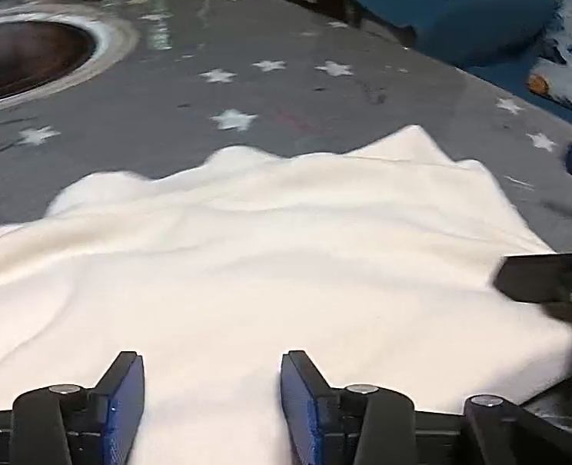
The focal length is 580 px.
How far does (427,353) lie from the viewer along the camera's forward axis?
6.64 inches

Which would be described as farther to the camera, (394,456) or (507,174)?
(507,174)

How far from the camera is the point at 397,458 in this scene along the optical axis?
3.04 inches

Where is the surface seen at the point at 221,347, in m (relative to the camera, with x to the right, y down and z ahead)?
(-0.018, 0.033, 0.163)

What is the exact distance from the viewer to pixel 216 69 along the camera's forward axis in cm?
40.9

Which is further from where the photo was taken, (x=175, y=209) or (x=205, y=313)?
(x=175, y=209)

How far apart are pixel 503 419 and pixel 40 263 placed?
0.548ft

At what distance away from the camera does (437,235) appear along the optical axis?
213 millimetres

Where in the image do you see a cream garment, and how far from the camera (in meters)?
(224,257), 0.197 meters

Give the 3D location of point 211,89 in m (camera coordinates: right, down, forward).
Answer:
(-0.049, -0.097, 0.378)

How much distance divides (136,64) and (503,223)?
29.9 centimetres

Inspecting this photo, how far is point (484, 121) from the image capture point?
37.1 cm

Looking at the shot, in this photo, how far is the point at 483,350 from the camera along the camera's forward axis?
0.559 feet

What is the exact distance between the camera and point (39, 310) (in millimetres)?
168

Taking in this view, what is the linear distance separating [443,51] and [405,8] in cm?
13.0

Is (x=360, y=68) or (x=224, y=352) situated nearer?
(x=224, y=352)

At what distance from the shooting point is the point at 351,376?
161 millimetres

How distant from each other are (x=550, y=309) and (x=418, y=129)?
13.6 cm
